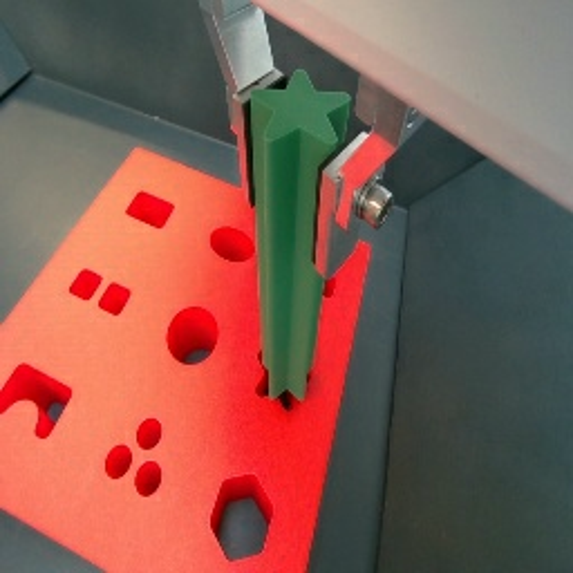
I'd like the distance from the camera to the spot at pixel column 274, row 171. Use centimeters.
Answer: 11.7 cm
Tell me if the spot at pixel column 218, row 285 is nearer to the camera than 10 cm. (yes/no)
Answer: no
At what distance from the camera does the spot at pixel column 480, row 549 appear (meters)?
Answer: 0.196 m
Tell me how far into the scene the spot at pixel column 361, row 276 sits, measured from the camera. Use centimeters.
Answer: 28.3 cm
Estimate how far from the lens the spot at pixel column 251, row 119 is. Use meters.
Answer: 0.127 m
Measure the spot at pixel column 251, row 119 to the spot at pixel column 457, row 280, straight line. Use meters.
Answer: 0.238 m
